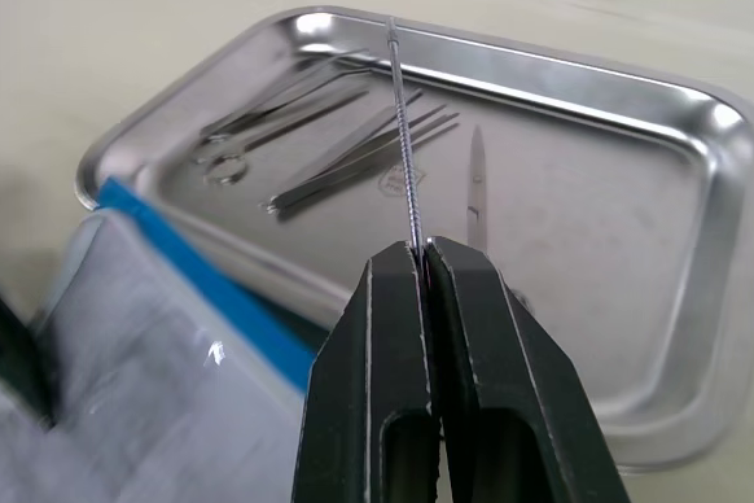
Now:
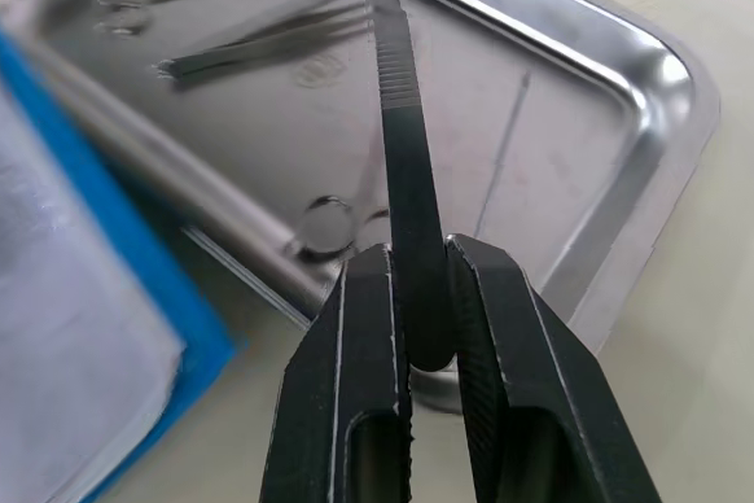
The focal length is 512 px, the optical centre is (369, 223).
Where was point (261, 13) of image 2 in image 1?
[339, 141]
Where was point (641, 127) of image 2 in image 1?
[711, 171]
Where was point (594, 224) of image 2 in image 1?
[698, 268]
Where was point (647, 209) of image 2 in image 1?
[747, 244]
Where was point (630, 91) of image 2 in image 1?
[689, 141]
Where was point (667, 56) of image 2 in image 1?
[717, 105]
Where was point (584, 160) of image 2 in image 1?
[667, 211]
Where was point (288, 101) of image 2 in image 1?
[382, 211]
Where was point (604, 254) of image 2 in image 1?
[720, 293]
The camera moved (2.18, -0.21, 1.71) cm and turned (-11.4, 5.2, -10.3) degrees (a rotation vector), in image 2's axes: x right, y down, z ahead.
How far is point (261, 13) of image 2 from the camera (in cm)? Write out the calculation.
In image 1: (339, 141)
Lens distortion: small
With the camera's turn undone = (339, 141) rotated by (11.4, -5.2, 10.3) degrees = (315, 22)
Parallax in x = 315 − 261 = 54 px
Pixels from centre = 315 − 369 = -54 px
Depth = (focal length × move right − pixels from centre × move ahead) / parallax = (512 × 2.18 − (-54) × 1.71) / 54 = (1116.16 − (-92.34)) / 54 = 1208.5 / 54 = 22.4 cm
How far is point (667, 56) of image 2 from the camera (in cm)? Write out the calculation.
In image 1: (717, 105)
Lens distortion: small
With the camera's turn undone = (717, 105) rotated by (11.4, -5.2, 10.3) degrees = (693, 64)
Parallax in x = 693 − 667 = 26 px
Pixels from centre = 693 − 369 = 324 px
Depth = (focal length × move right − pixels from centre × move ahead) / parallax = (512 × 2.18 − 324 × 1.71) / 26 = (1116.16 − 554.04) / 26 = 562.12 / 26 = 21.6 cm
